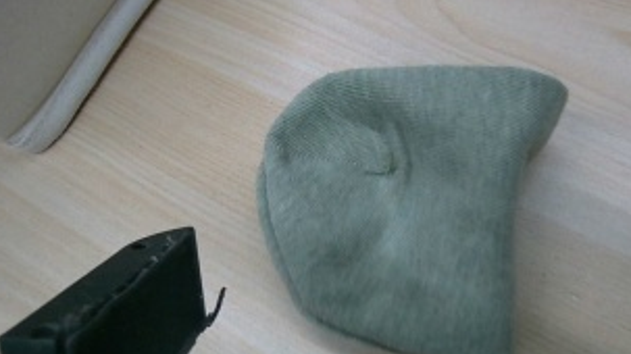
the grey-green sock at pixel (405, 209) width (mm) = 75
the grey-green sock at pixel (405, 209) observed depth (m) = 0.13
